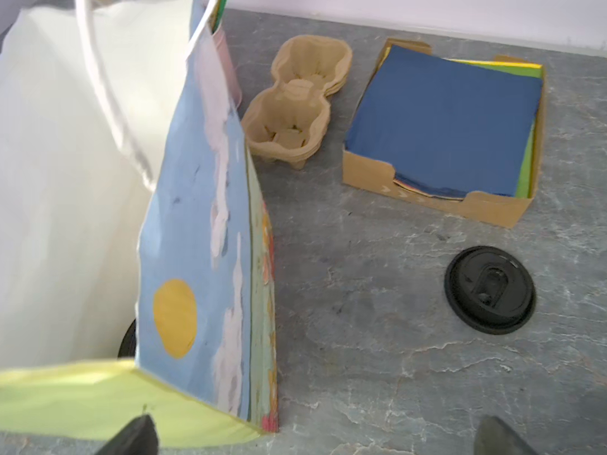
with the cardboard tray at (369, 174) as reference, is the black lid up or down in the image
Answer in JSON.
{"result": "down"}

Measured against the cardboard tray at (369, 174), does the black lid sit left or right in the frame? Answer in JSON.
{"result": "right"}

